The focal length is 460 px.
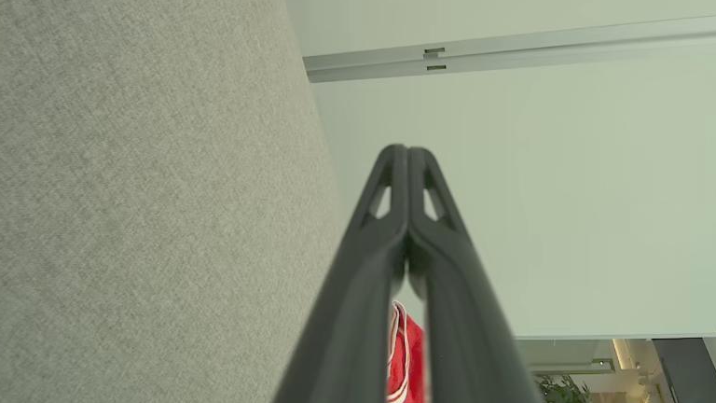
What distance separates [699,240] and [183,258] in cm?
114.9

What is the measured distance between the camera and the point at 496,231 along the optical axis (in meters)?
1.05

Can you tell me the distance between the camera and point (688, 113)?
758mm

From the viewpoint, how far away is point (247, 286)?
0.31m

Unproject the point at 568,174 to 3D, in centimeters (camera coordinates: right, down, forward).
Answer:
(42.9, -5.4, 90.1)

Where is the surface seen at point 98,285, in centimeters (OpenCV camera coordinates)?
(-10.6, 3.4, 19.7)

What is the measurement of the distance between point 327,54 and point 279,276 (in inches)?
19.95

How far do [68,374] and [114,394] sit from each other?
2.8 centimetres

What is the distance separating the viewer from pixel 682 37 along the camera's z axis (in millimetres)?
653

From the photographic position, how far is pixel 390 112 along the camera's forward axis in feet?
2.75

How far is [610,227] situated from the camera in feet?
3.27

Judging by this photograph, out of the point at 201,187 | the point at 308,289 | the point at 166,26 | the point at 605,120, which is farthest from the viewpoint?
the point at 605,120

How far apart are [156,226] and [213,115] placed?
74mm

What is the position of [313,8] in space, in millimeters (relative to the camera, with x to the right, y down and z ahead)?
(-71, -306, 692)

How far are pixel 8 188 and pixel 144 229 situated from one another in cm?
6.6

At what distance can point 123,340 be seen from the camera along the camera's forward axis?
0.21 meters

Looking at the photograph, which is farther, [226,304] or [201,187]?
[226,304]

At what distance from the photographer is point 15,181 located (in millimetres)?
161

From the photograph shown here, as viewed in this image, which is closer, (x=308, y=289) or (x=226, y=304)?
(x=226, y=304)

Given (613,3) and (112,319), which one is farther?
(613,3)

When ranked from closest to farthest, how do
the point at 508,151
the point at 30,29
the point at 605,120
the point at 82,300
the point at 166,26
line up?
the point at 30,29 → the point at 82,300 → the point at 166,26 → the point at 605,120 → the point at 508,151

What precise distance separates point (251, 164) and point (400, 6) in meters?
0.48

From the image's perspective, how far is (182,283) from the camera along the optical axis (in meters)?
0.25
